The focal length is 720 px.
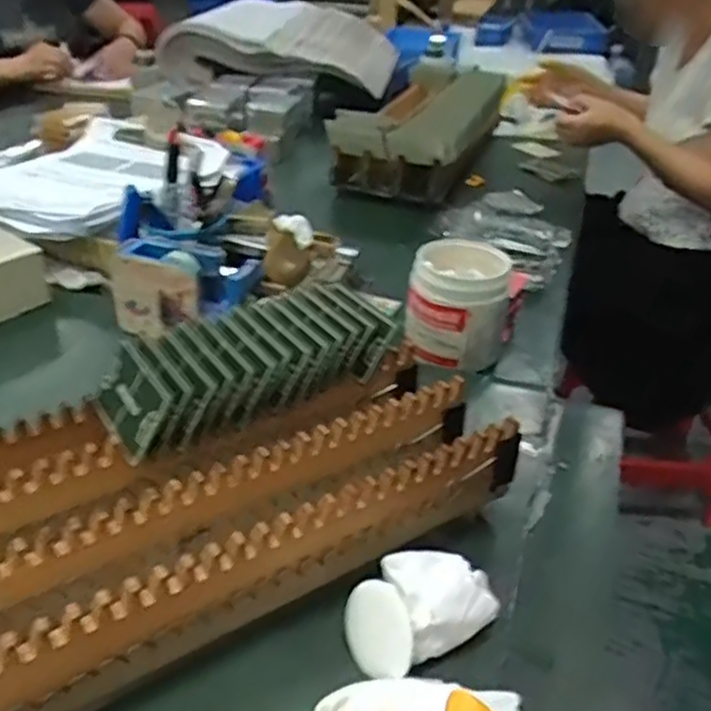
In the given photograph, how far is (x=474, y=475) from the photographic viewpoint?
465mm

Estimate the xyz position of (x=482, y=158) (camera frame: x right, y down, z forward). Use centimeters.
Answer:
(21.5, -33.5, 122.1)

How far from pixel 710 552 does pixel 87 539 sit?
4.871ft

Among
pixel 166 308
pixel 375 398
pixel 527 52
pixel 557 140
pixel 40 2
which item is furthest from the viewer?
pixel 527 52

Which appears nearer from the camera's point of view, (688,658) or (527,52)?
(688,658)

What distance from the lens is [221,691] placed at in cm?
38.4

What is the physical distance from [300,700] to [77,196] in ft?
2.02

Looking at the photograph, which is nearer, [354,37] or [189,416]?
[189,416]

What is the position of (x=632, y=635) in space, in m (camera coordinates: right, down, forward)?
(0.513, 0.519, 1.334)

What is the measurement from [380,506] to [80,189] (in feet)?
1.93

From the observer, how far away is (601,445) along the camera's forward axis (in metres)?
0.59

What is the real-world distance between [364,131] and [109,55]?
0.90 m

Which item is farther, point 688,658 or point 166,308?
point 688,658

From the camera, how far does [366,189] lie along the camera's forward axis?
1.06 meters

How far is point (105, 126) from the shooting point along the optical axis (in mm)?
1005

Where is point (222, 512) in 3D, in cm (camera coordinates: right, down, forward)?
(-7.9, 9.3, 42.7)

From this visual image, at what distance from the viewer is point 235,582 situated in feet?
1.25

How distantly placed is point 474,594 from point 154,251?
428 mm

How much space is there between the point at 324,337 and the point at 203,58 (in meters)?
1.09

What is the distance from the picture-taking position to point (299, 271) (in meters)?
0.74

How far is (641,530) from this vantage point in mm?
1551

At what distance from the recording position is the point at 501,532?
0.51 meters

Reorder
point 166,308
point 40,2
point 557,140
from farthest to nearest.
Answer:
point 40,2
point 557,140
point 166,308
